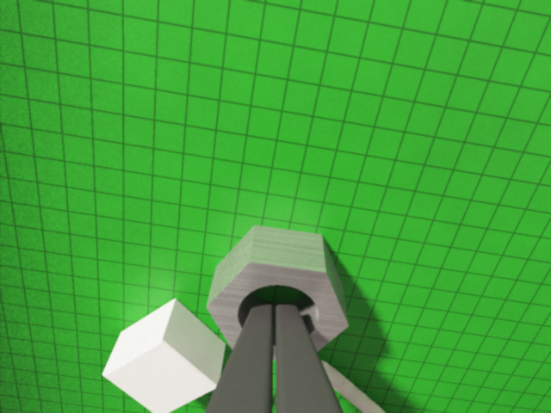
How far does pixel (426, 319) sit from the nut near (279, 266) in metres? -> 0.069 m
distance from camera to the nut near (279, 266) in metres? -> 0.129 m
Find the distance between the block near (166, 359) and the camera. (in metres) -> 0.148 m
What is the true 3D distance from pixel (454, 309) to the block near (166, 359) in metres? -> 0.102 m
